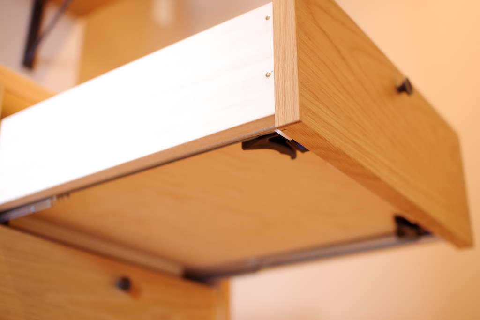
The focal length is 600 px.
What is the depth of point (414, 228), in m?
0.690
